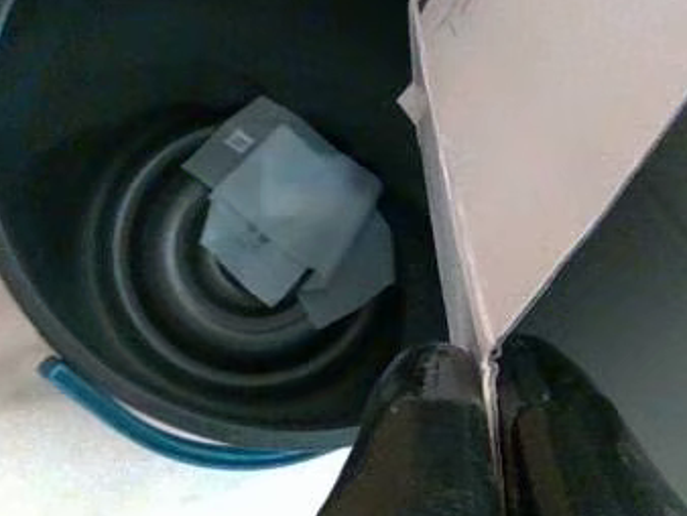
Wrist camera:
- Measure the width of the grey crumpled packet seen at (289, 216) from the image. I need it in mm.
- 173 millimetres
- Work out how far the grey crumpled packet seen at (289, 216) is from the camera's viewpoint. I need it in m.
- 0.638 metres
